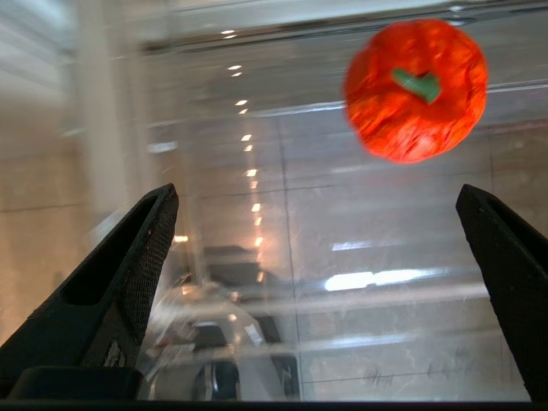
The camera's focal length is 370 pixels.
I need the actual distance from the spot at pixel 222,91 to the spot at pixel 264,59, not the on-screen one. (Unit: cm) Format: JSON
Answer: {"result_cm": 4.3}
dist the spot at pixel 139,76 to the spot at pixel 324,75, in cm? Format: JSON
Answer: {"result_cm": 15.1}
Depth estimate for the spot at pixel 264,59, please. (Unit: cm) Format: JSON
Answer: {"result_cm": 30.0}
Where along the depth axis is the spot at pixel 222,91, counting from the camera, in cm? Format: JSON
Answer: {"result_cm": 30.5}
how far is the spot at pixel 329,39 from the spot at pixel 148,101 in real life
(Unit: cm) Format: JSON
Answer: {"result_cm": 15.7}
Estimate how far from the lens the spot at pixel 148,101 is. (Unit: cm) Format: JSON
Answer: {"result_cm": 31.1}
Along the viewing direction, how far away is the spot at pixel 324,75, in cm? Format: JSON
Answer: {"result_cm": 29.8}
